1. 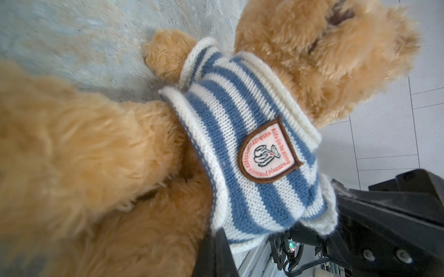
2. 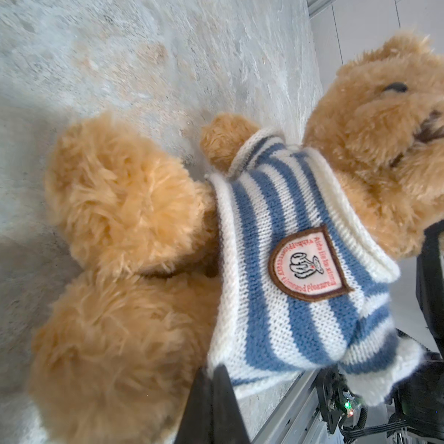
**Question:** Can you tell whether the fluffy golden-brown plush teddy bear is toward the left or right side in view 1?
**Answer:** Left

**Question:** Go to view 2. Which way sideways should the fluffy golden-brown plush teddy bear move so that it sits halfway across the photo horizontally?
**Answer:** Left

